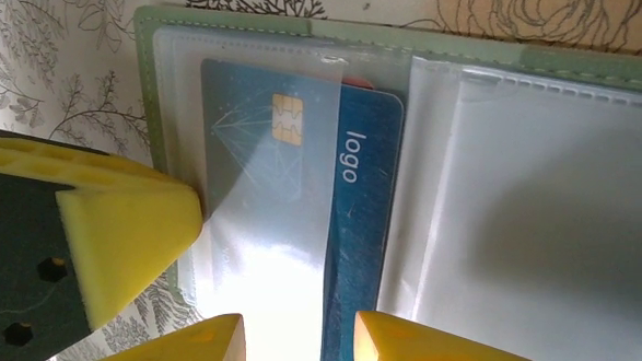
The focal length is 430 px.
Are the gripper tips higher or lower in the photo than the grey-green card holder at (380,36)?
lower

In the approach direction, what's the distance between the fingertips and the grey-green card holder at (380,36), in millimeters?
19 mm

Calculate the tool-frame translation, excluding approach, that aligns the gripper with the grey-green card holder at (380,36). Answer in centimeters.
1.6 cm to the right; 6.0 cm up

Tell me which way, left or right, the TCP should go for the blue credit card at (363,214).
right

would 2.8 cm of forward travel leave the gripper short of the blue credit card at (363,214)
no

